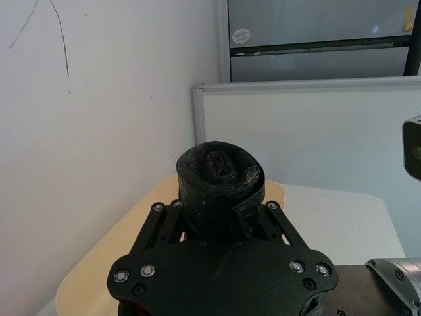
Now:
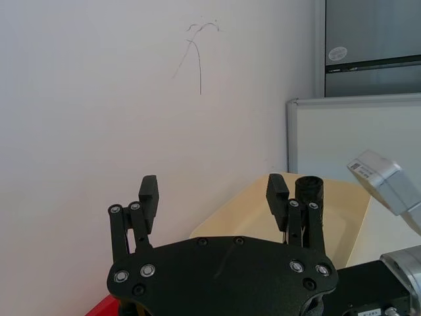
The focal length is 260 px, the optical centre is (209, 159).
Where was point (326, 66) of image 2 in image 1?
[230, 49]
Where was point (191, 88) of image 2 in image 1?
[47, 65]
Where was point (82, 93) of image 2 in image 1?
out of view
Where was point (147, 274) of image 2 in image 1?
on the gripper
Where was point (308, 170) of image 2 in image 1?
hidden
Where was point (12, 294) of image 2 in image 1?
out of view
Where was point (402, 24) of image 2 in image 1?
[298, 10]
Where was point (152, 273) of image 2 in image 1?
on the gripper
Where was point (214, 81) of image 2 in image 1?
[88, 57]
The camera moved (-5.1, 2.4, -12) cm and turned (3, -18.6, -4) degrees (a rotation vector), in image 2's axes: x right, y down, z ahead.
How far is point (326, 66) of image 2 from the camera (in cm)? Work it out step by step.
Same point in image 1: (230, 49)
Lens distortion: small
Without the rotation = (230, 49) rotated by (-3, 18.6, 4) degrees = (327, 61)
Parallax in y = 61 - 66 = -5 px, too small to triangulate
Depth by eye ≈ 110.0 cm
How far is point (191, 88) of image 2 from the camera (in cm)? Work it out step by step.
Same point in image 1: (47, 65)
Lens distortion: small
Without the rotation = (47, 65) rotated by (-3, 18.6, 4) degrees = (154, 84)
Parallax in x = 154 - 191 = -37 px
Pixels from centre = 154 - 209 = -55 px
Depth = (focal length * move right - pixels from centre * move ahead) / parallax = (260 * (-5.1) - (-55) * (-12)) / (-37) = (-1326 - 660) / (-37) = -1986 / (-37) = 53.7 cm
